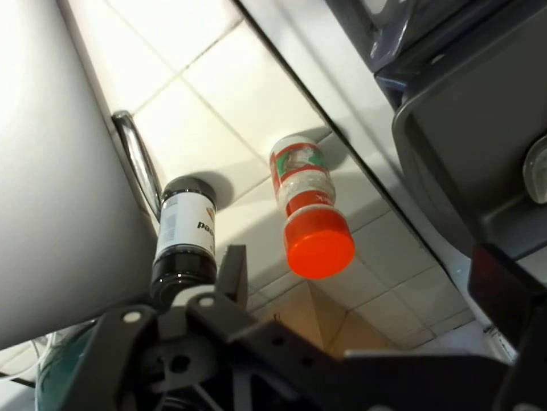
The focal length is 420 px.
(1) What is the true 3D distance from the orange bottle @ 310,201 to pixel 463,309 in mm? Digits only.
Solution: 376
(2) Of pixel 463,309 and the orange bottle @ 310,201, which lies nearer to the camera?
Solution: orange bottle @ 310,201
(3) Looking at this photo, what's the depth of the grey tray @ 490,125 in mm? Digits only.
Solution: 339
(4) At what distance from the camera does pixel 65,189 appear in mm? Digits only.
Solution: 322
